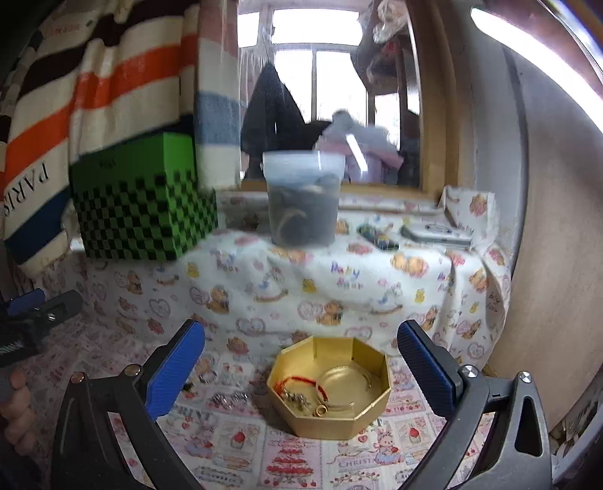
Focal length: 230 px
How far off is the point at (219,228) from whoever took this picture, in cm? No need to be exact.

33

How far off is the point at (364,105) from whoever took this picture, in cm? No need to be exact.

40

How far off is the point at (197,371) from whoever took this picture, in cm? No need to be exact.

25

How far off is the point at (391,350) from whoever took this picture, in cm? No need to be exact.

28

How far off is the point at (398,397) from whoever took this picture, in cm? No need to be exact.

21

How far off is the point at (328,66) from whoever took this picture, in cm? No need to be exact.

38

